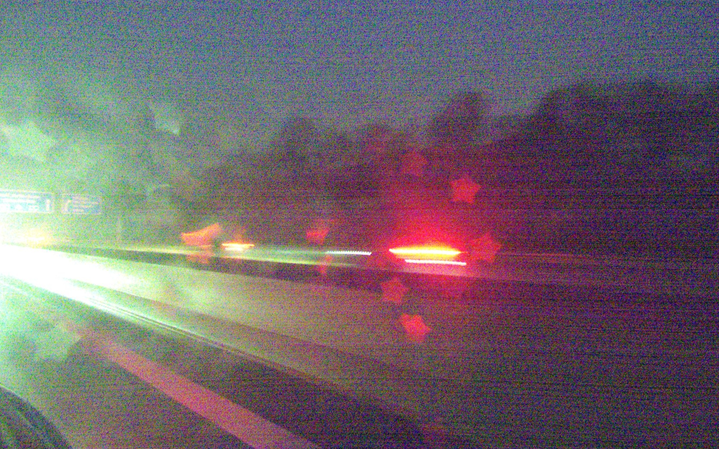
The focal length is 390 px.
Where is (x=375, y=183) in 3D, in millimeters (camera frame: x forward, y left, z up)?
(47322, -1934, 4798)

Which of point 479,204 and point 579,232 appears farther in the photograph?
point 479,204

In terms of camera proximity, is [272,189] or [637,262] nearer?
[637,262]

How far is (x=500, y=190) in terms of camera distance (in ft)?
90.6

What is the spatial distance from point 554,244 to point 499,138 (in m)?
18.8

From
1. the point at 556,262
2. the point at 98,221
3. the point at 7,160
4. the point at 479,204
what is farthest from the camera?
the point at 98,221

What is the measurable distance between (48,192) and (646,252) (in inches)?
3170

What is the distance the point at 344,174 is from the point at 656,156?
3544 centimetres

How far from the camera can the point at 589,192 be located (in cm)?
2422

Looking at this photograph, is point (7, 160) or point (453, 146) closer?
point (453, 146)

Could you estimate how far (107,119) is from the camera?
134cm

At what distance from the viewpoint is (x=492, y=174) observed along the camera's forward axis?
32.1 m

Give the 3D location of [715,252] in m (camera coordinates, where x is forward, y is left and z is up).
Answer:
(20.59, -18.06, -1.36)

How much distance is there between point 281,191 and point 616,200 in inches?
1959

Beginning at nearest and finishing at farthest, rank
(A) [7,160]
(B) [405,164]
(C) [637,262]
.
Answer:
(C) [637,262] < (B) [405,164] < (A) [7,160]

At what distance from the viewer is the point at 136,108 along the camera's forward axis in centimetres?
124

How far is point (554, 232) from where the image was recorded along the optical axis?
25389mm

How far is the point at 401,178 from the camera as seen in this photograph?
4636cm

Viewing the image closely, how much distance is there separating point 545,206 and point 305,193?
2759cm

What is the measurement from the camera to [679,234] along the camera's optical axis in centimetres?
2156

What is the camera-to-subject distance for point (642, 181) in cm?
2229

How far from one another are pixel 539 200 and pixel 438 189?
35.7ft

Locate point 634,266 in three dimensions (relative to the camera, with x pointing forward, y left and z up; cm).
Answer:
(2139, -1461, -220)
